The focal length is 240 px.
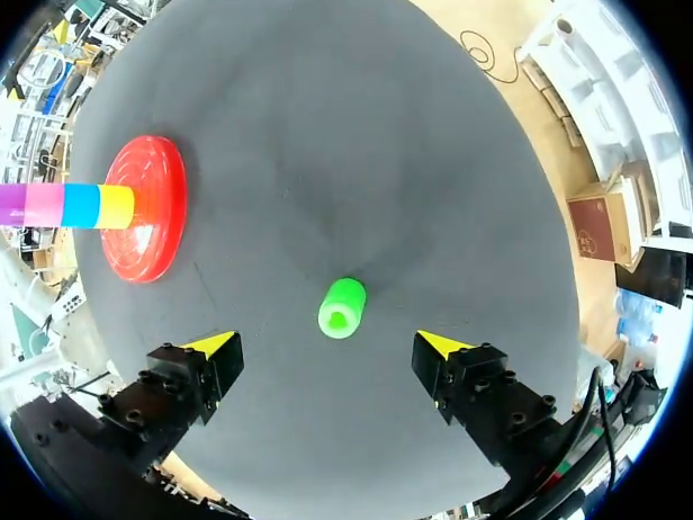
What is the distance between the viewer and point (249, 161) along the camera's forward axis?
0.18 metres

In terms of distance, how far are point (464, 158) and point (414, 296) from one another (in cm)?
11.5

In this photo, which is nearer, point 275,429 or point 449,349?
point 449,349

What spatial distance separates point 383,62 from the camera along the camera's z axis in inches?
5.99

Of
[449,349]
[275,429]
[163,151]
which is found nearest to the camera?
[449,349]

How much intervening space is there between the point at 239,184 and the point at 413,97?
16.4 cm

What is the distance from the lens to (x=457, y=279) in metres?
0.17

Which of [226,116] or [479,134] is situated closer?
[479,134]

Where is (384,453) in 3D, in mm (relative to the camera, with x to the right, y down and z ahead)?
(46, 220, 202)

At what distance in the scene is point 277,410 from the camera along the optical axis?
0.21 metres

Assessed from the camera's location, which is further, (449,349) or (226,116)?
(226,116)

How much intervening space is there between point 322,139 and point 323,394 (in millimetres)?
223

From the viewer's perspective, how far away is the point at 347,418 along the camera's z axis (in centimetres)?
19.9

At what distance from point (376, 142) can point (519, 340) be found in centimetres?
21.4

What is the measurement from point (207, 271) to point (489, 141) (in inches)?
10.80

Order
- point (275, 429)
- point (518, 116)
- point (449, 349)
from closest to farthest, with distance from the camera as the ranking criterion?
point (449, 349)
point (518, 116)
point (275, 429)

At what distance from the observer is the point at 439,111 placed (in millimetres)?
154

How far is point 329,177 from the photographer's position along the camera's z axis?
172mm

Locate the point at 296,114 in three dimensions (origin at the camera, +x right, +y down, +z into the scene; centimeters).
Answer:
(-4.0, -12.1, 16.8)

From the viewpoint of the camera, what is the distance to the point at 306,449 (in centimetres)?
21.3

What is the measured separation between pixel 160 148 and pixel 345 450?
0.38m

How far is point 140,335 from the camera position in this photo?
0.23 meters

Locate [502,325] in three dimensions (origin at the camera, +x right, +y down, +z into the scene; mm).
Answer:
(136, 58, 169)
